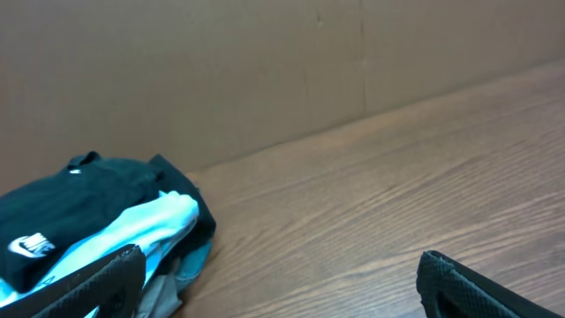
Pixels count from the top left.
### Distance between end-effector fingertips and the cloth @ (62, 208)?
32.5 cm

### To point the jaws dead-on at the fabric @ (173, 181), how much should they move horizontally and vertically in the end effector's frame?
left by 16.4 cm, down by 14.5 cm

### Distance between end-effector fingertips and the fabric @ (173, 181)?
36.9 cm

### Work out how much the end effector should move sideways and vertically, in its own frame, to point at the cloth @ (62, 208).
left by 24.2 cm, down by 11.2 cm

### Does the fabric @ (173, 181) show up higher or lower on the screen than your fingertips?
higher

